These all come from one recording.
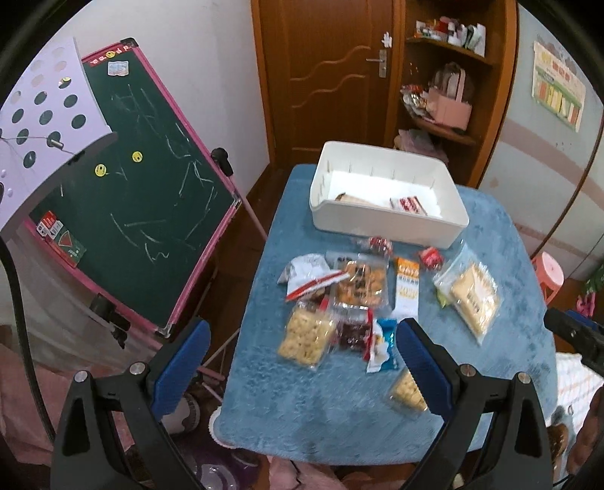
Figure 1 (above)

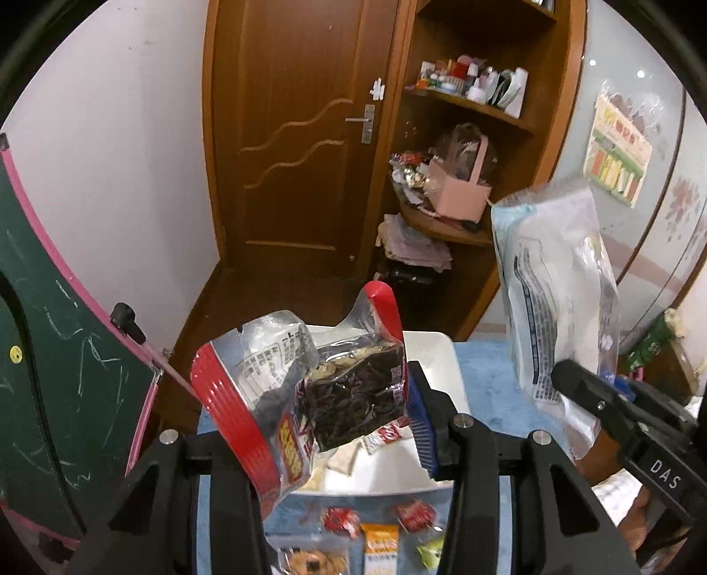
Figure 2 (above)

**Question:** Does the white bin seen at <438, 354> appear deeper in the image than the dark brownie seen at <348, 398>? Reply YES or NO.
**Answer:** YES.

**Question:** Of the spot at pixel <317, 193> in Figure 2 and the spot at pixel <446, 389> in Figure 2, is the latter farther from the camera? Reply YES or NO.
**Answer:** NO.

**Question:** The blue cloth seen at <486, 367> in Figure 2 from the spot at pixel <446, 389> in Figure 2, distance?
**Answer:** 152 millimetres.

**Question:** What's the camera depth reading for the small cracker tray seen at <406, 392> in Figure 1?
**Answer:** 247 millimetres.

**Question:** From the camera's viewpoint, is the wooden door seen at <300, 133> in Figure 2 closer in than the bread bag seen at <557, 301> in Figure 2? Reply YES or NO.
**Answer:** NO.

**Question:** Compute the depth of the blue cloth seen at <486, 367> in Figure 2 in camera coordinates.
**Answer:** 490 millimetres.

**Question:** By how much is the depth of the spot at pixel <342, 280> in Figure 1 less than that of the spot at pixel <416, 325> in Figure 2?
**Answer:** 1000 millimetres.

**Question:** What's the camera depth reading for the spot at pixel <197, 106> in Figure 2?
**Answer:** 870 millimetres.

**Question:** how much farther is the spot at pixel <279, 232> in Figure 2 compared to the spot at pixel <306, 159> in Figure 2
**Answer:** 289 millimetres.

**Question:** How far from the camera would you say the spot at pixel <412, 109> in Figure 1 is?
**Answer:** 923 millimetres.

